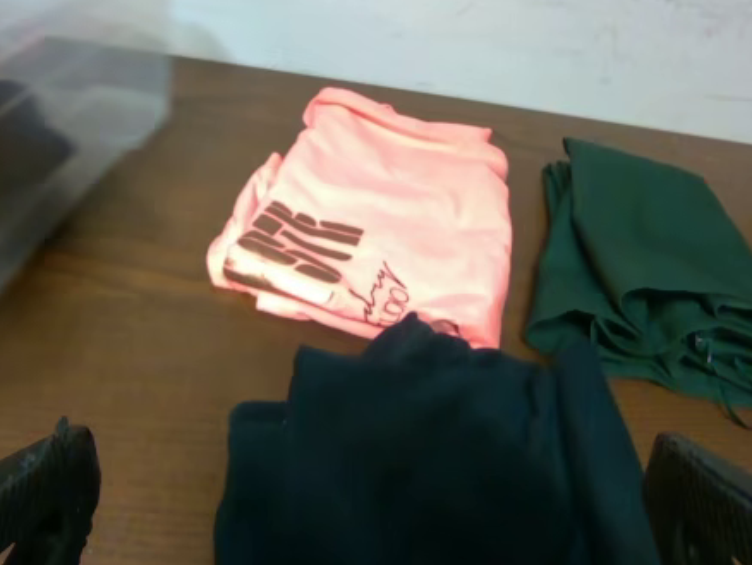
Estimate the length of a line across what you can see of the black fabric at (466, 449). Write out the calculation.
Actual size: about 17.6 cm
Edge pixels: (230, 449), (632, 449)
Apparent size = 632 - 230 = 402 px
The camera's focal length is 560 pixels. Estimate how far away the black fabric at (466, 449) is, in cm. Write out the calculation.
Depth = focal length * actual size / apparent size = 560 * 17.6 / 402 = 24.5 cm
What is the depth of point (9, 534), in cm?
7.3
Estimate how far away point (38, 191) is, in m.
0.32
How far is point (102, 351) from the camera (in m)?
0.28
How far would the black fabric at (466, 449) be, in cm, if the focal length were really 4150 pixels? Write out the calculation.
Depth = focal length * actual size / apparent size = 4150 * 17.6 / 402 = 181.7 cm
